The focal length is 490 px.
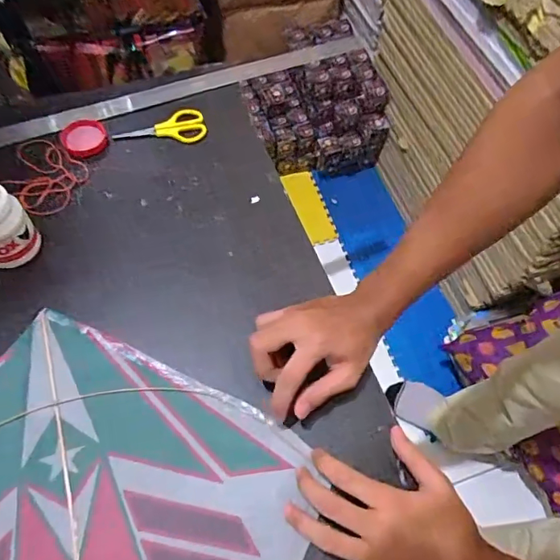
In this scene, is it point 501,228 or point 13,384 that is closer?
point 501,228

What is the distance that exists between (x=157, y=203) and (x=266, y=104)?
0.935 meters

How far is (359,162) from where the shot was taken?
1486mm

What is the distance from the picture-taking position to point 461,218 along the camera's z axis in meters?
0.425

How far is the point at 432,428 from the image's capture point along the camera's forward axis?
3.681ft

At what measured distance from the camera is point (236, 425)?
17.88 inches

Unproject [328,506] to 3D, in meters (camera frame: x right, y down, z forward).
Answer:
(0.040, 0.185, 0.397)

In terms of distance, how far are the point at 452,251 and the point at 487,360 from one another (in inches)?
28.15

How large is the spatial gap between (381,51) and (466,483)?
1.107 m

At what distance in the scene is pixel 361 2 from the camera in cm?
140.3

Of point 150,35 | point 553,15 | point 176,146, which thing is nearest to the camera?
point 176,146

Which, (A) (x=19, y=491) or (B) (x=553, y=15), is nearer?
(A) (x=19, y=491)

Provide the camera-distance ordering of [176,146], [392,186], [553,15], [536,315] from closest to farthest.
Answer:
[176,146] → [553,15] → [536,315] → [392,186]

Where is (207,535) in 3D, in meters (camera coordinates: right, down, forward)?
(-0.061, 0.215, 0.410)

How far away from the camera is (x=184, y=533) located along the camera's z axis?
40.9 cm

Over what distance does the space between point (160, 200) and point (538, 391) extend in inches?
23.28

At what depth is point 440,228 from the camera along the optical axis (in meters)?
0.439

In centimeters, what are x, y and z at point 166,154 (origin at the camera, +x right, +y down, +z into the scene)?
(-14.1, -15.6, 60.8)

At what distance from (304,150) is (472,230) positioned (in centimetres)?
107.6

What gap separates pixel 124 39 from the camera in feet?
4.109

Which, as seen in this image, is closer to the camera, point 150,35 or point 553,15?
point 553,15

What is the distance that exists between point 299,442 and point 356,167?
1182 mm

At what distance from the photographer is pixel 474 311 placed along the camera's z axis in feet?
3.966
